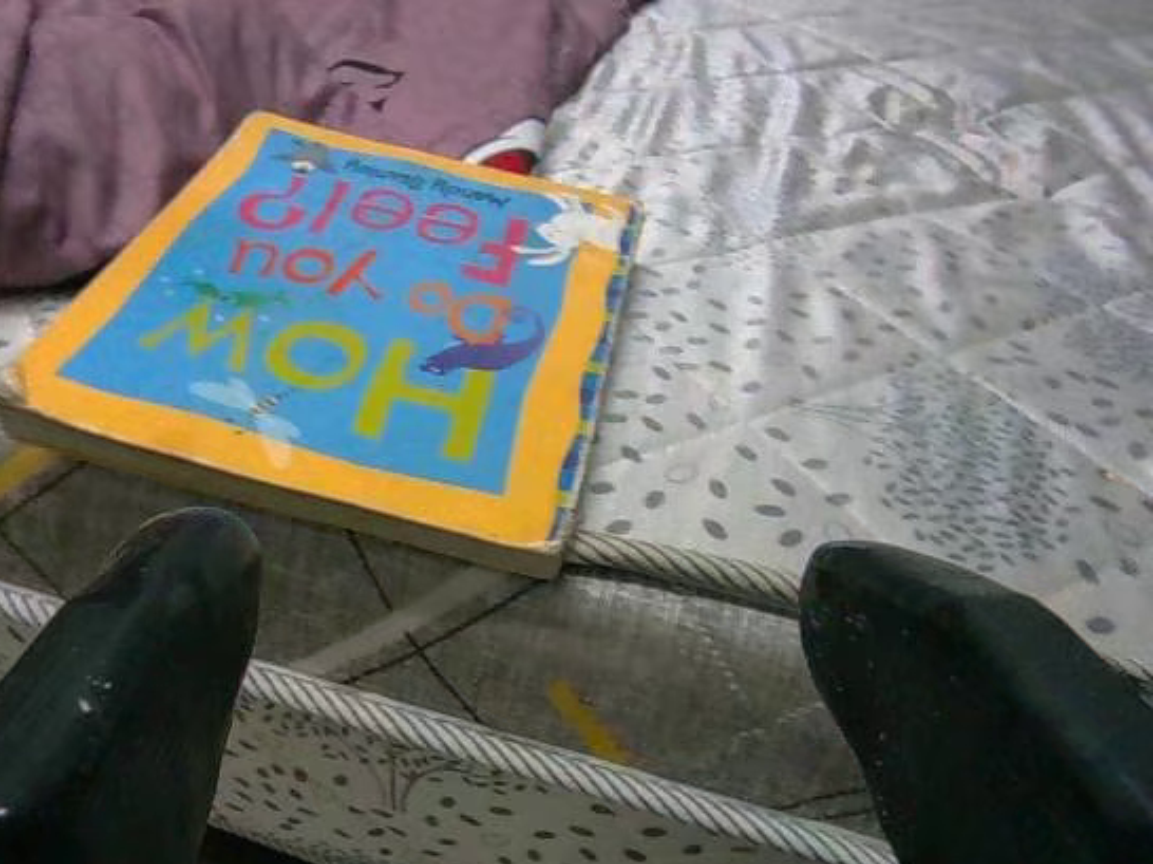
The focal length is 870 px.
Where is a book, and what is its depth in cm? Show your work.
Location: (355, 317)
Edges: (102, 273), (601, 392)
Size in pixels = sqrt((601 - 102)**2 + (392 - 273)**2) = 513 px
Real size ~ 16.8 cm
Distance = focal length * real size / size in pixels = 870 * 16.8 / 513 = 28.5 cm
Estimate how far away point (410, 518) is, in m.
0.23
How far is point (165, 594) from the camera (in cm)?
7.6
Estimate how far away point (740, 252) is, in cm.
38.3
